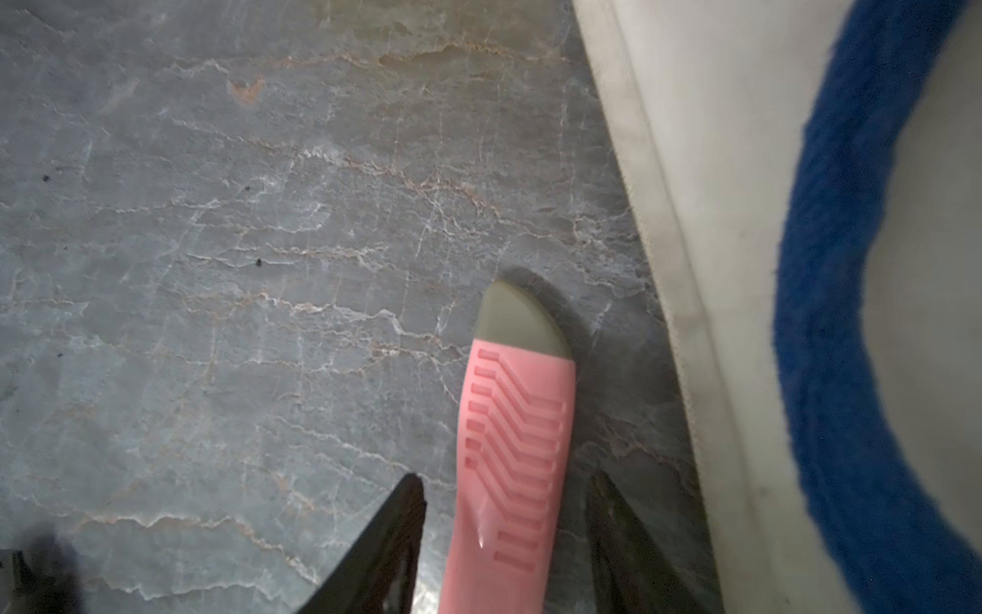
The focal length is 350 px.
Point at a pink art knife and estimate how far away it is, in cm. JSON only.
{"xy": [514, 426], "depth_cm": 10.0}
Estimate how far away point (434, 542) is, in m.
0.111
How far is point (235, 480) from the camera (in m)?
0.127
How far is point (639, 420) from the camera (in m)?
0.108
